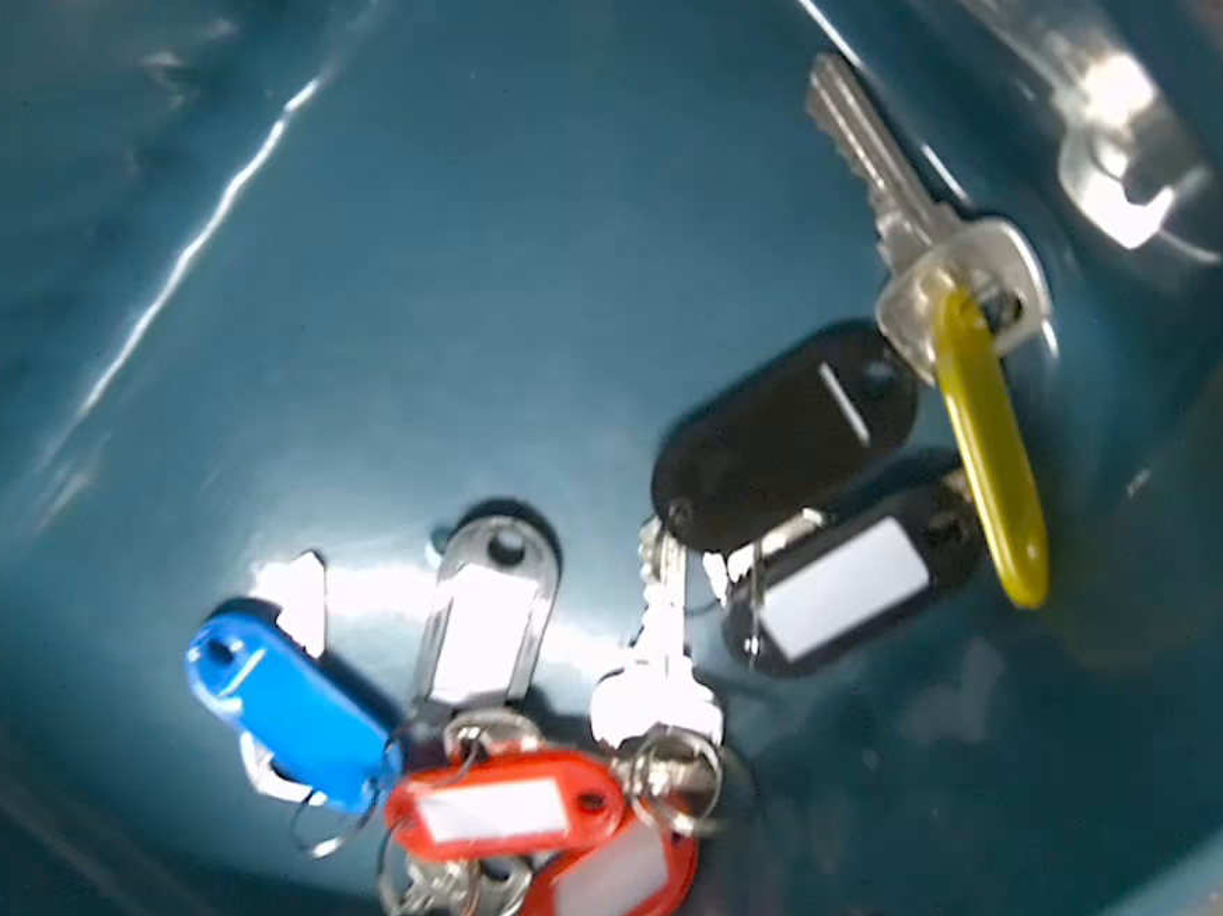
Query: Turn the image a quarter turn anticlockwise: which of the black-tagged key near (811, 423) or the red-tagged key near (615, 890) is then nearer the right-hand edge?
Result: The red-tagged key.
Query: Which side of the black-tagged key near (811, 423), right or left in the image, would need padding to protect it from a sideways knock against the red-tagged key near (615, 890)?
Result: Left.
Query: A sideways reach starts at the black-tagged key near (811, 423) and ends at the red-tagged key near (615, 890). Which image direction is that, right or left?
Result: Left.
